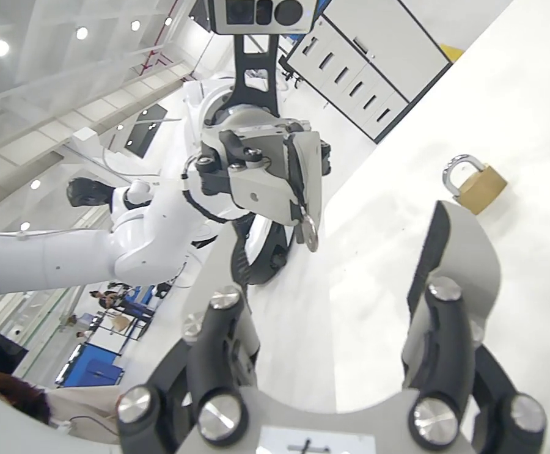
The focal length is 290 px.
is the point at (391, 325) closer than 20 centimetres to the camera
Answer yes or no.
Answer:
no
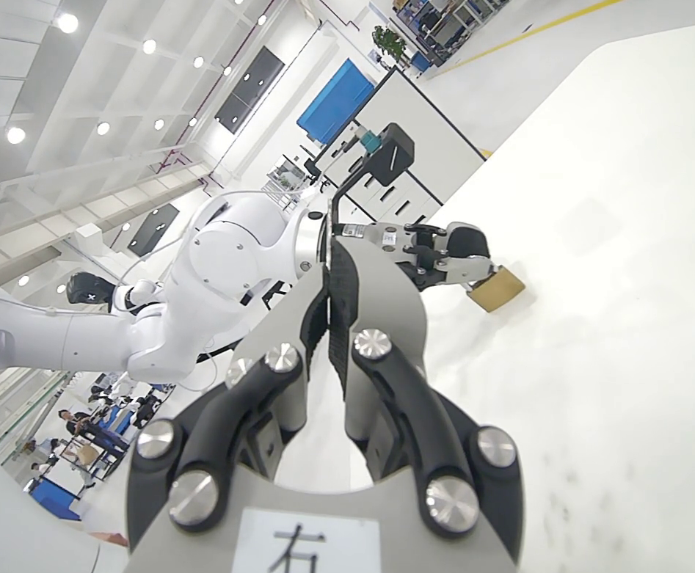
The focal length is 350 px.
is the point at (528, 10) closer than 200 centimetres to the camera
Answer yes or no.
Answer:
no
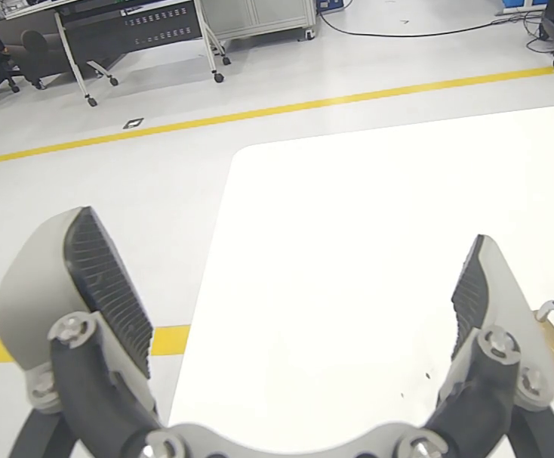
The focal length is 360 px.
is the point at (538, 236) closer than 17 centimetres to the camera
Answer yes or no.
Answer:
no
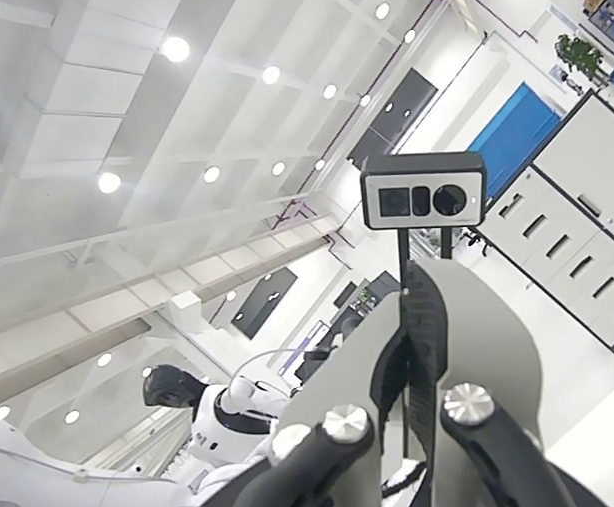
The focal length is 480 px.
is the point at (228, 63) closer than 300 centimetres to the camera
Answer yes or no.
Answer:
no
